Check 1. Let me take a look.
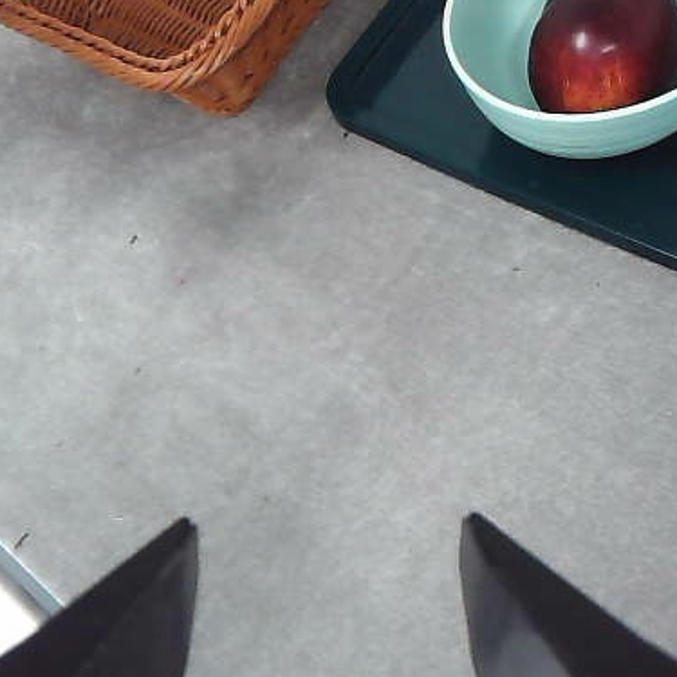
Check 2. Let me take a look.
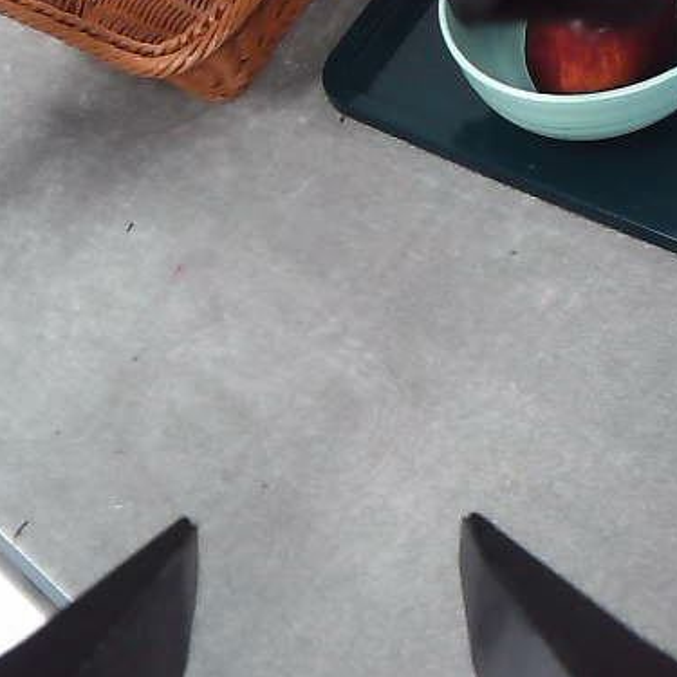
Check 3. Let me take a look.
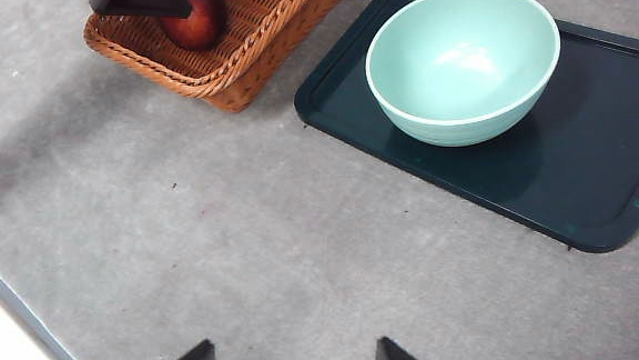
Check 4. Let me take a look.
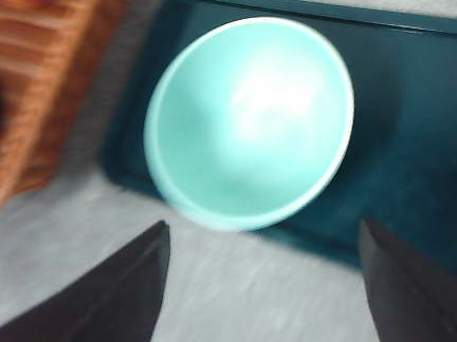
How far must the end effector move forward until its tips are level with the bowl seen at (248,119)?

19.6 cm.

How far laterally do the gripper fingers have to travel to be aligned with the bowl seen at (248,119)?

1.0 cm left.

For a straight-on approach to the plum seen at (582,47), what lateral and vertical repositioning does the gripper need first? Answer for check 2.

9.9 cm right, 6.6 cm up.

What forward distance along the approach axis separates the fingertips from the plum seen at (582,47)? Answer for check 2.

23.1 cm.

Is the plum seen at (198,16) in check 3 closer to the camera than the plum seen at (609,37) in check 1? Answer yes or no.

No.

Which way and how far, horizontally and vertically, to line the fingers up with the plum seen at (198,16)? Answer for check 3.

8.4 cm left, 9.2 cm up.

